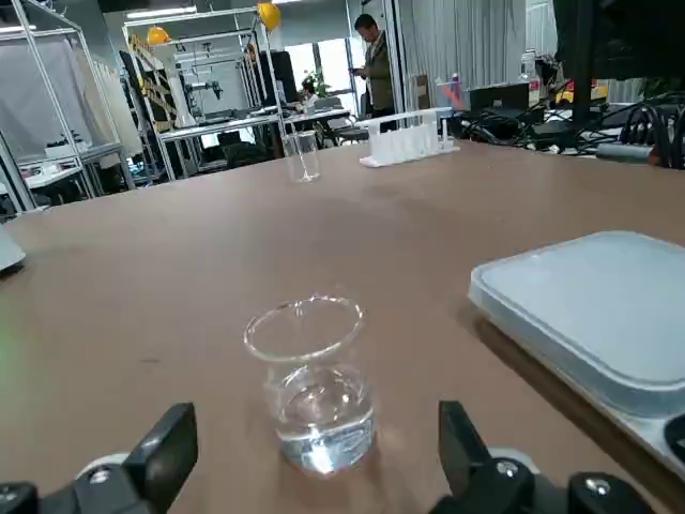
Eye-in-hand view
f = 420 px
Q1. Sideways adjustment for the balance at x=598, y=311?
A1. right by 15.1 centimetres

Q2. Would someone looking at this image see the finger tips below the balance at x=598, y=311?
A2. yes

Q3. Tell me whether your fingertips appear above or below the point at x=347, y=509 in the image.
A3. above

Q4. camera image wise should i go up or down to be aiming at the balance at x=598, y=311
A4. up

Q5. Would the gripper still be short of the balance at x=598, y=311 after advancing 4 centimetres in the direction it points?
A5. yes

